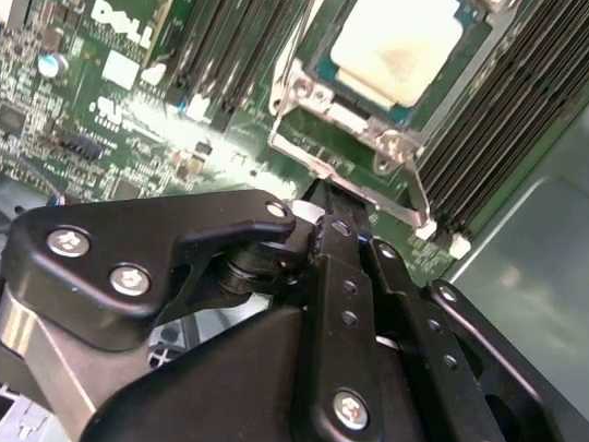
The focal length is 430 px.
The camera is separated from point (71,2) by 17.9 cm.
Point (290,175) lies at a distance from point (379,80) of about 6.0 cm.
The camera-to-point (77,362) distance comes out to 6.6 cm.
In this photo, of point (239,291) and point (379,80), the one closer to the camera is point (239,291).
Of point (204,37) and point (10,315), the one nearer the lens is point (10,315).
